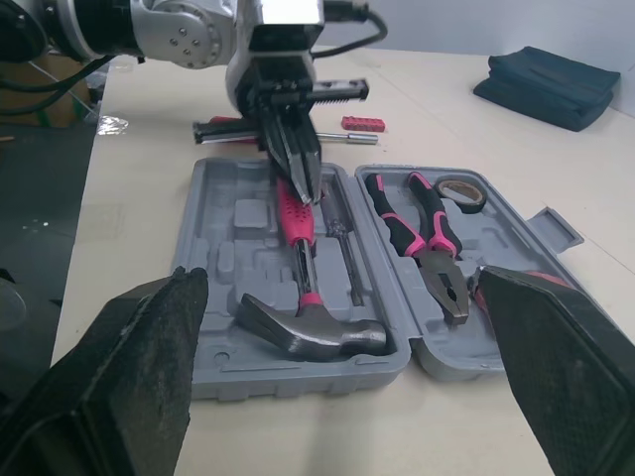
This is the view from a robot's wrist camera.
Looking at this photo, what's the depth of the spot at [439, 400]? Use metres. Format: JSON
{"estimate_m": 0.187}
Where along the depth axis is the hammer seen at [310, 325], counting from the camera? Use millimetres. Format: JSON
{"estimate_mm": 196}
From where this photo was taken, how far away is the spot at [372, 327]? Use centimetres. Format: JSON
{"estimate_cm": 19.6}
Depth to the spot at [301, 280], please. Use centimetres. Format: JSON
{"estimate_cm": 22.3}
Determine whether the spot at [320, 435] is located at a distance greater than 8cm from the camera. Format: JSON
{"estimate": true}
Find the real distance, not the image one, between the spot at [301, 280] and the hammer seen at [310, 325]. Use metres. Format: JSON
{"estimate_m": 0.034}
